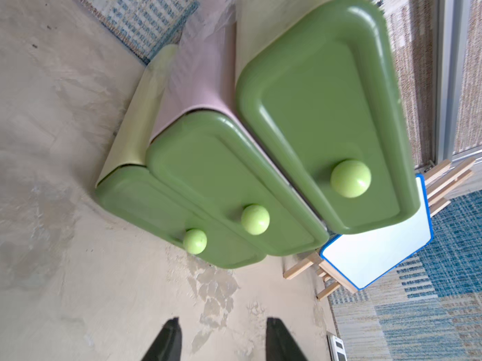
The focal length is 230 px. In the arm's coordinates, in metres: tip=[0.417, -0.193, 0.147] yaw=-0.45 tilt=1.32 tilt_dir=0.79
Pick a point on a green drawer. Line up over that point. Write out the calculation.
Green drawer: pixel (203, 157)
Spot straight below the gripper: (78, 359)
Error right in the picture ≈ -0.015 m (measured parallel to the ground, though from here the point appears right of the landing spot)
Error up in the picture ≈ 0.093 m
Picture right, in the arm's axes = (cos(yaw), sin(yaw)) = (cos(-0.45), sin(-0.45)) = (0.900, -0.435)
Picture up, in the arm's axes = (-sin(yaw), cos(yaw)) = (0.435, 0.900)
Move = error right * picture right + error up * picture up = -0.015 * (0.900, -0.435) + 0.093 * (0.435, 0.900) = (0.027, 0.090) m
Goal = tip + move = (0.417, -0.193) + (0.027, 0.090) = (0.444, -0.103) m
Length of the move = sqrt(0.027^2 + 0.090^2) = 0.094 m
Lined up to begin with (within 0.02 m)? 0.094 >= 0.02, so no
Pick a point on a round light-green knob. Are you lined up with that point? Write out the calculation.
Round light-green knob: pixel (351, 174)
Spot straight below the gripper: (78, 359)
Error right in the picture ≈ 0.049 m
Error up in the picture ≈ 0.084 m
Picture right, in the arm's axes = (cos(yaw), sin(yaw)) = (cos(-0.45), sin(-0.45)) = (0.900, -0.435)
Picture up, in the arm's axes = (-sin(yaw), cos(yaw)) = (0.435, 0.900)
Move = error right * picture right + error up * picture up = 0.049 * (0.900, -0.435) + 0.084 * (0.435, 0.900) = (0.081, 0.054) m
Goal = tip + move = (0.417, -0.193) + (0.081, 0.054) = (0.498, -0.139) m
Length of the move = sqrt(0.081^2 + 0.054^2) = 0.097 m
Lined up (within 0.02 m)? 0.097 >= 0.02, so no
